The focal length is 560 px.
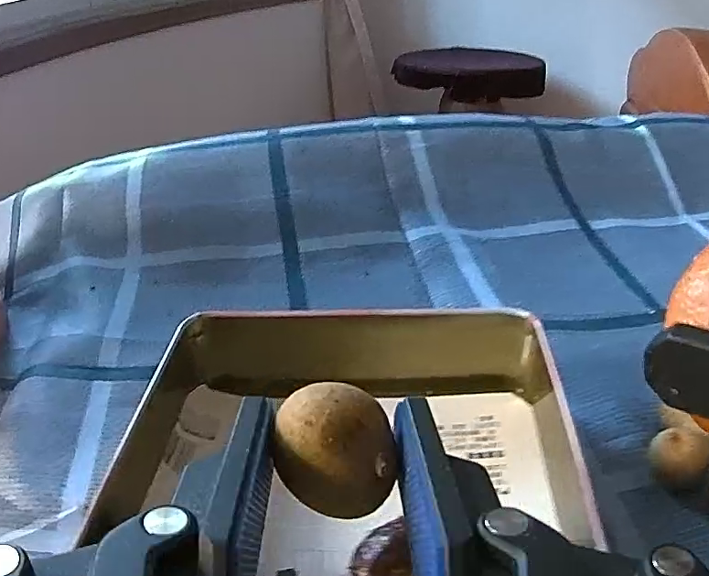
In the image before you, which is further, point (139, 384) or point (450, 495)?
point (139, 384)

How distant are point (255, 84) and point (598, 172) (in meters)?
1.70

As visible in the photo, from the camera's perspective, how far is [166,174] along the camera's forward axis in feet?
1.25

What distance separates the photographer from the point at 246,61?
5.908ft

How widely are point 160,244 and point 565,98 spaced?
2.42 metres

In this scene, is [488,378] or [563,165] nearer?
[488,378]

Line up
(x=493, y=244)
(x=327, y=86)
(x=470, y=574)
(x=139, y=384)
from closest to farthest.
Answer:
(x=470, y=574)
(x=139, y=384)
(x=493, y=244)
(x=327, y=86)

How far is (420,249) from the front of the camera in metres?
0.35

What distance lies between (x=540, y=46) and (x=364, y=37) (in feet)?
2.60

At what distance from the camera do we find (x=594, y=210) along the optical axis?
389 mm

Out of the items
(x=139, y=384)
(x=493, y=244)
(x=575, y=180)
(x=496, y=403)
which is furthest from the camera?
(x=575, y=180)

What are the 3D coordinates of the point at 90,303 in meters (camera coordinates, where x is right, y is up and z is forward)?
(-0.160, -0.010, 0.316)

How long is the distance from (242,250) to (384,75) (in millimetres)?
2379

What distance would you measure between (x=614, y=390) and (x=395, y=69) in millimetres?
2014

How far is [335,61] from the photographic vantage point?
235.0 cm

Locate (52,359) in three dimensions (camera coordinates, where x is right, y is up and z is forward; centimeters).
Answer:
(-16.4, -4.0, 27.4)

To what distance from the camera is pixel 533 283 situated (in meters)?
0.32

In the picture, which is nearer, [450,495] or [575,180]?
[450,495]

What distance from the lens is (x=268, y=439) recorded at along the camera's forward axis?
0.357 ft

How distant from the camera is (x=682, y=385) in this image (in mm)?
91

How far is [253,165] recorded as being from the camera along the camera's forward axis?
1.277 ft

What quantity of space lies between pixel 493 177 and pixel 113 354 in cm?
28.3

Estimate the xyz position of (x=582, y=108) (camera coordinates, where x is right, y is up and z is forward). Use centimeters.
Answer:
(104.9, 80.8, 233.2)
